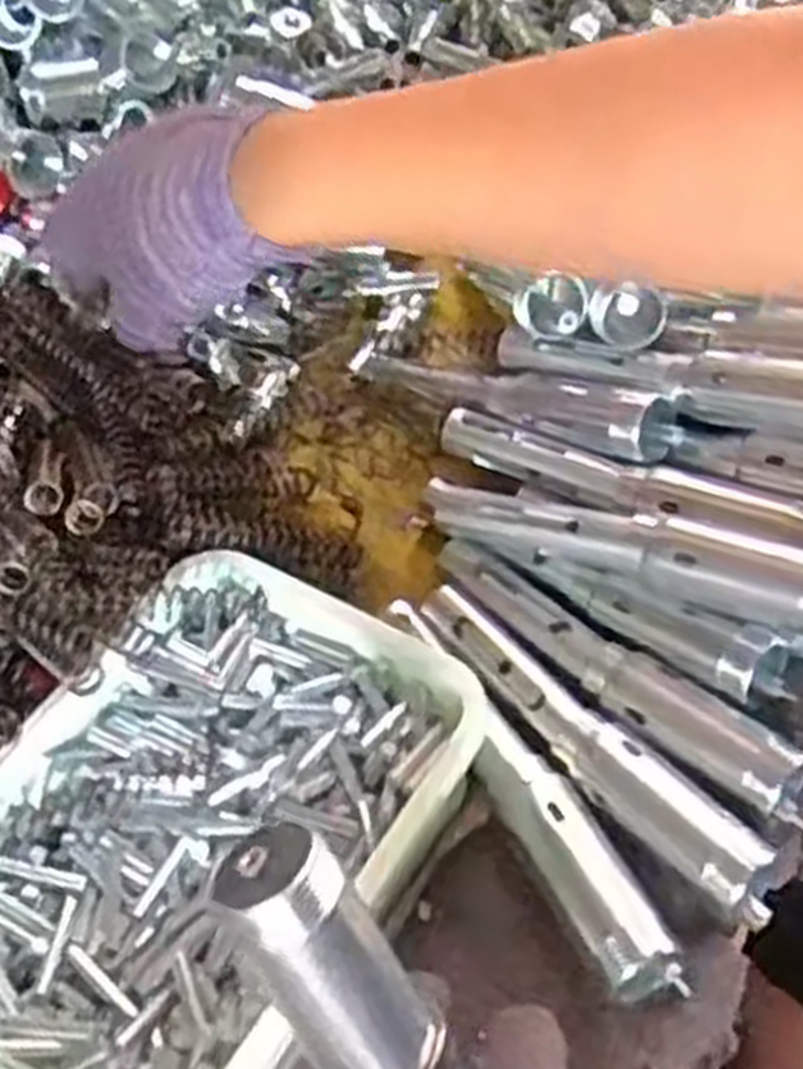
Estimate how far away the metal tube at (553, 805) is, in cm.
37.2
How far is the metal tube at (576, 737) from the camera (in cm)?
37.7
